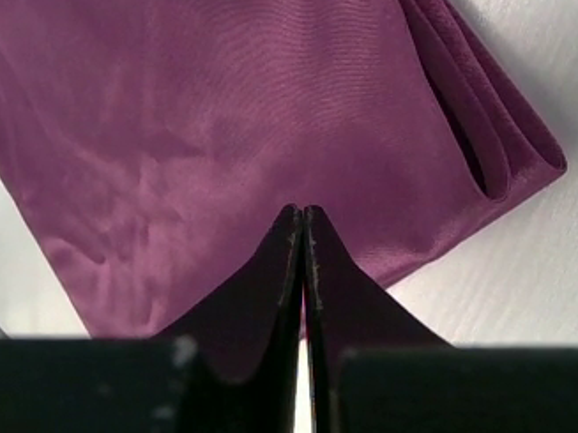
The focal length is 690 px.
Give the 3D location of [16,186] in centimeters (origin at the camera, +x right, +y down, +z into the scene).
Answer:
(-13.4, -1.5, 34.5)

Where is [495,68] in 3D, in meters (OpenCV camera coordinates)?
(0.049, -0.035, 0.161)

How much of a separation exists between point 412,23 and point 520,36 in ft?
0.088

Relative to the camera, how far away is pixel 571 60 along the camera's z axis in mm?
148

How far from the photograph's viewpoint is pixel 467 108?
165mm

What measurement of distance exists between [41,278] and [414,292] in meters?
0.241

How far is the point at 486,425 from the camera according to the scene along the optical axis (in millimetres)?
32

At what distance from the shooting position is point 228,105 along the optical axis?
0.225 meters

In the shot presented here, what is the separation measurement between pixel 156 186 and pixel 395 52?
0.411ft

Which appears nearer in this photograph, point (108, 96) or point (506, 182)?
point (506, 182)

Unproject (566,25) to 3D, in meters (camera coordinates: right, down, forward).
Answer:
(0.061, -0.042, 0.146)

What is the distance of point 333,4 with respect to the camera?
182 millimetres

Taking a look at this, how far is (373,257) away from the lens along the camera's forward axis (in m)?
0.202

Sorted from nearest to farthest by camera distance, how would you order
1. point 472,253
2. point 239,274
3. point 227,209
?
point 239,274 < point 472,253 < point 227,209

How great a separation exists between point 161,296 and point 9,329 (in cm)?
19.0

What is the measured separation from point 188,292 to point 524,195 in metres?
0.151

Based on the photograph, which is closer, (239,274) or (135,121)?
(239,274)

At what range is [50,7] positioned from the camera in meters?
0.275

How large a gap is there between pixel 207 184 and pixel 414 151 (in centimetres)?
9.0

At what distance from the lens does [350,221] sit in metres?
0.204

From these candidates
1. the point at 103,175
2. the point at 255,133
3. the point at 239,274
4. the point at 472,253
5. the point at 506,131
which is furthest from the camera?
the point at 103,175

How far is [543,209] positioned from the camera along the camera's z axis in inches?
6.58

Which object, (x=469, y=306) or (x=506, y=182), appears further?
(x=469, y=306)
